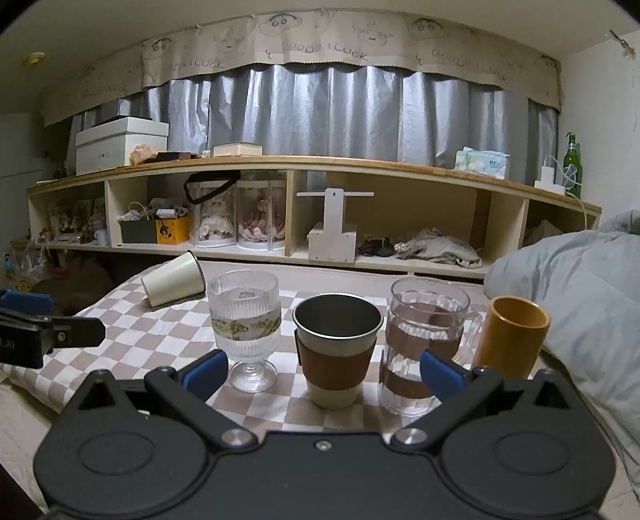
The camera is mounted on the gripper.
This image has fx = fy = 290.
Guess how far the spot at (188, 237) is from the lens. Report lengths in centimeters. ~98.6cm.
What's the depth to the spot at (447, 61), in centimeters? ~83.4cm.
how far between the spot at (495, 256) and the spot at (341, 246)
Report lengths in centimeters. ~54.8cm.
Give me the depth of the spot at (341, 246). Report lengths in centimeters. ~81.0cm.
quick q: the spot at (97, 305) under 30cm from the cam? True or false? False.
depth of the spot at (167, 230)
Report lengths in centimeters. ~92.0cm.
